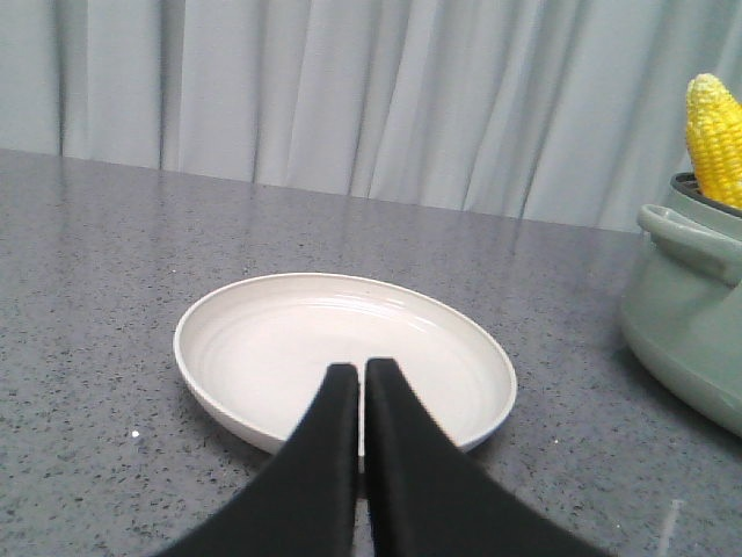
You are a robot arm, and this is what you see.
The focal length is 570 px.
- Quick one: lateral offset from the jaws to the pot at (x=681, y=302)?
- It's 20.5 centimeters to the right.
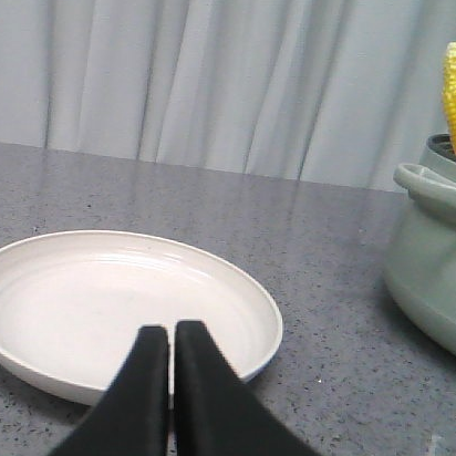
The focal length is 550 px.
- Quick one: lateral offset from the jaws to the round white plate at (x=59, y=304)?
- It's 6.8 centimeters to the left.
